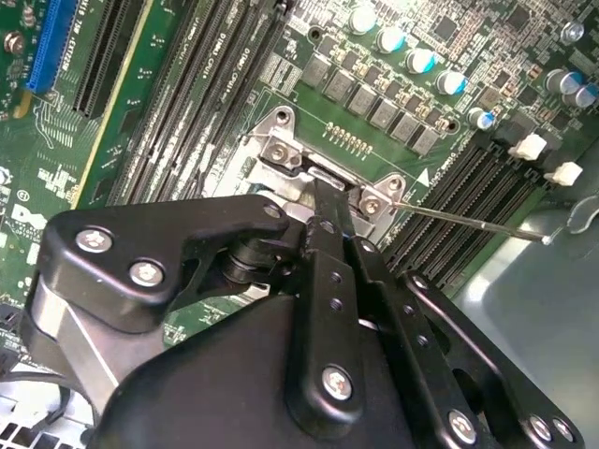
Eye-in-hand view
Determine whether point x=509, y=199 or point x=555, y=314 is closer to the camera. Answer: point x=555, y=314
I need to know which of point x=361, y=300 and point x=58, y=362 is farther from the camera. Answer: point x=361, y=300
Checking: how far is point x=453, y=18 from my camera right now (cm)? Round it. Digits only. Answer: 14
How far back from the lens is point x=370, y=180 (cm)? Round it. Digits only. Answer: 16
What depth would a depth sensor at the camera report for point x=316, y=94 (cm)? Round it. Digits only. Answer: 15
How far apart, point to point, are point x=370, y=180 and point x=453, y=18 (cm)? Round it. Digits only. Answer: 7
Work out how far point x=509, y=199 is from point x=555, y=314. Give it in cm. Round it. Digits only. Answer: 5
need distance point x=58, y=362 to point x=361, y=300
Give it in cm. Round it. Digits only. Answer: 7
